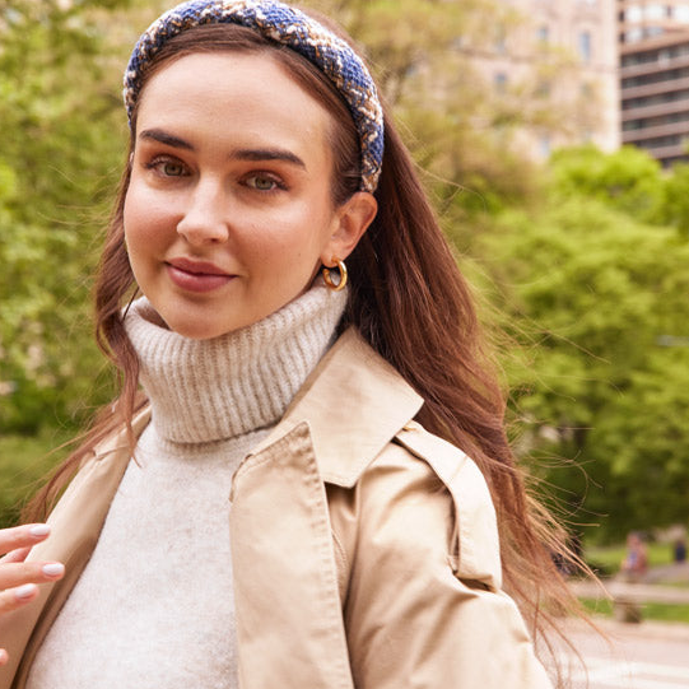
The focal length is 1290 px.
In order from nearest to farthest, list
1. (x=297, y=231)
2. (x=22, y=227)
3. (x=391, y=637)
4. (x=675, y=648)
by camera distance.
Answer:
(x=391, y=637) < (x=297, y=231) < (x=22, y=227) < (x=675, y=648)

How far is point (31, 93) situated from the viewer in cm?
1432

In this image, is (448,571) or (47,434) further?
(47,434)

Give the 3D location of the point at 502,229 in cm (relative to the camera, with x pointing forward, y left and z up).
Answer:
(2615, -321, 233)

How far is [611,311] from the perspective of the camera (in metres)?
27.9

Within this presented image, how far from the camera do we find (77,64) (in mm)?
17432

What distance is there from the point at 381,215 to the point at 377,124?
18cm

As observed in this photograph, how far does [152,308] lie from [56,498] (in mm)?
568

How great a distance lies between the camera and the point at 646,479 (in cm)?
3025

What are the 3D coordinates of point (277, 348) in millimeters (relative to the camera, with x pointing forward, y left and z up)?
(1744, 92, -5)

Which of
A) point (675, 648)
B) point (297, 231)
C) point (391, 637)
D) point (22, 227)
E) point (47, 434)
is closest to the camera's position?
point (391, 637)

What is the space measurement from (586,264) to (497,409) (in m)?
25.8

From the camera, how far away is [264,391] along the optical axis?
5.81 feet

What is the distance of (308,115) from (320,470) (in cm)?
47

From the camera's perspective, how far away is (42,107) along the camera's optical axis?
46.5ft

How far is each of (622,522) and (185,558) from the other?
102ft

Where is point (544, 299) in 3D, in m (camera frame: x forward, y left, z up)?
(27.95, -4.34, 0.97)

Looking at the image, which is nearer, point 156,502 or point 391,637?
point 391,637

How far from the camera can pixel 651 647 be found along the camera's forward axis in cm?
1808

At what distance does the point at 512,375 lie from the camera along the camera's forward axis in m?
3.11

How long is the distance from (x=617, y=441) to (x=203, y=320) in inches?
1095

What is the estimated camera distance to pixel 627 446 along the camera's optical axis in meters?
29.0

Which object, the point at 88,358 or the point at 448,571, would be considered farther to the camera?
the point at 88,358
